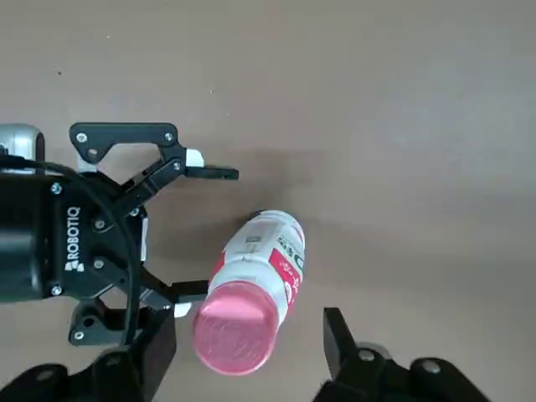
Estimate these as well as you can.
**Question:** how far left or right do the fingers have to go to be in line with the pink cap @ (234, 328)
Answer in centimetres. Digits only. Count left as positive.
**Answer:** 0.7

**Question:** Give the depth of the pink cap @ (234, 328) relative to the camera. Answer in centimetres. Digits only.
**Answer:** 14.6

**Question:** How far above or below the gripper's pointing line does the pink cap @ (234, 328) sit in the in-hand camera? Answer in centimetres. Digits only. Count down as positive.
**Answer:** 0.1

